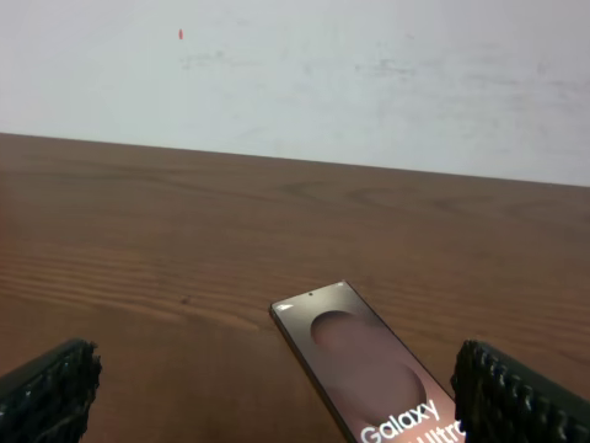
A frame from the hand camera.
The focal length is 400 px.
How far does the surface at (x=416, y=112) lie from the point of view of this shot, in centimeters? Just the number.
57.8
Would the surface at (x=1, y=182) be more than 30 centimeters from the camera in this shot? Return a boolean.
true
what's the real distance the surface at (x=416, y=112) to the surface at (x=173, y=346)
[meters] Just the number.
0.459
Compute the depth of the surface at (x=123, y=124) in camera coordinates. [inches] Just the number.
24.0
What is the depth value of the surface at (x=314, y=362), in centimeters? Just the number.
28.8
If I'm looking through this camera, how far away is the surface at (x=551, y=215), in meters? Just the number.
0.529
